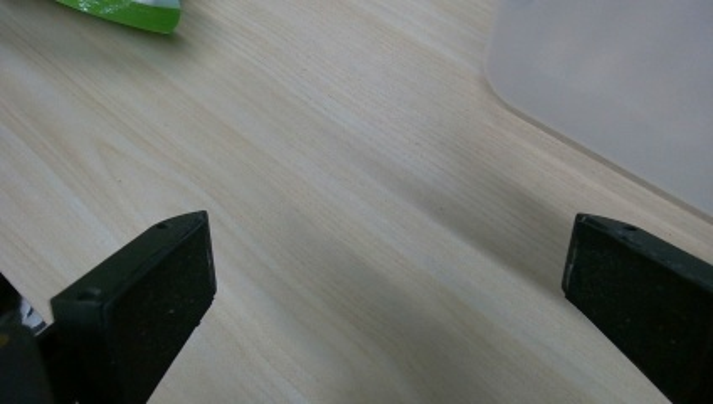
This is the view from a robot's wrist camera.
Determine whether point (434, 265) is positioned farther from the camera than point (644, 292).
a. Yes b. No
a. Yes
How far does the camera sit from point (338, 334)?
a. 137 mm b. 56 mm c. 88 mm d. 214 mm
a. 137 mm
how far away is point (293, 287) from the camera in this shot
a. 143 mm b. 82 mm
a. 143 mm
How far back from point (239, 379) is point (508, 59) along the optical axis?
22 mm
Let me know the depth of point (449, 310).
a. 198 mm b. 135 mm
b. 135 mm
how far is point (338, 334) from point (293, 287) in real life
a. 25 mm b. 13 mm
a. 25 mm
